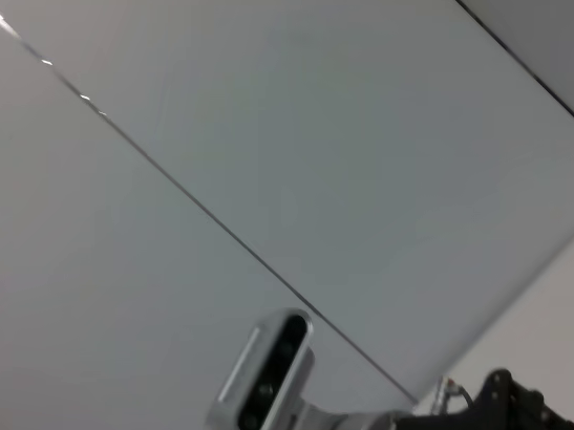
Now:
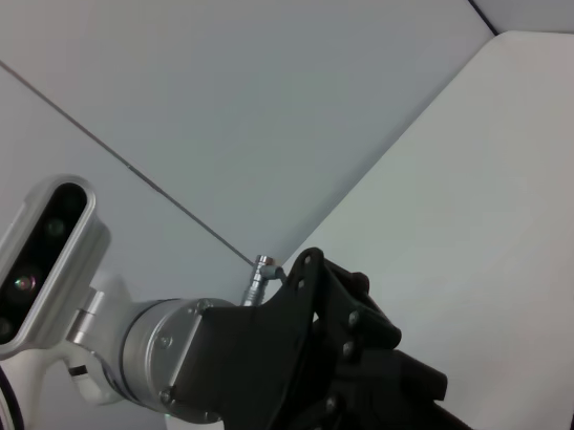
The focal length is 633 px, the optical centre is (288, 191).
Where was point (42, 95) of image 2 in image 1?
[231, 234]
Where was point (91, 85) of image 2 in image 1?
[269, 225]
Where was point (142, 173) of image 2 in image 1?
[306, 301]
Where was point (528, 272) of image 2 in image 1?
out of view
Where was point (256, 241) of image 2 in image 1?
[408, 371]
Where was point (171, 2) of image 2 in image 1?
[335, 158]
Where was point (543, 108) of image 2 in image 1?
out of view
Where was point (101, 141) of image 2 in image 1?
[274, 271]
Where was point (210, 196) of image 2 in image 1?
[365, 324]
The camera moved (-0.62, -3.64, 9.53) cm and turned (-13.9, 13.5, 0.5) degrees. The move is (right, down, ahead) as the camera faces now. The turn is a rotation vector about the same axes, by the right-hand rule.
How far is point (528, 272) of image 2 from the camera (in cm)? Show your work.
Match in image 1: out of view, so can't triangulate
Depth ≈ 47.7 cm
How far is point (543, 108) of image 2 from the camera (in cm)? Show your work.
Match in image 1: out of view, so can't triangulate
Depth ≈ 59.2 cm
